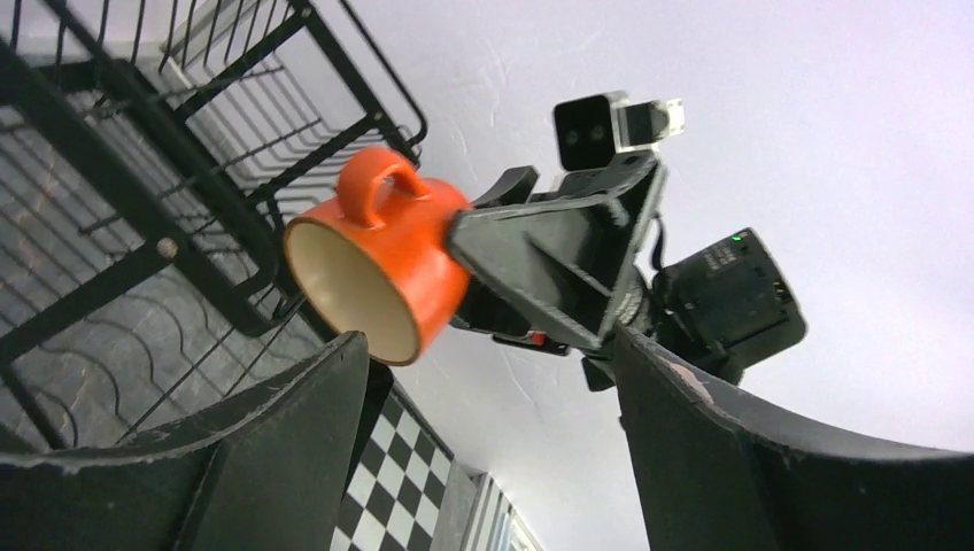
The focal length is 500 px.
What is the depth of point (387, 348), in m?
0.183
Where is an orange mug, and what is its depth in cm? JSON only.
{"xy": [380, 278], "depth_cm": 16.7}
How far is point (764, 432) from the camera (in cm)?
7.3
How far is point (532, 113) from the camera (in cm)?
56.7
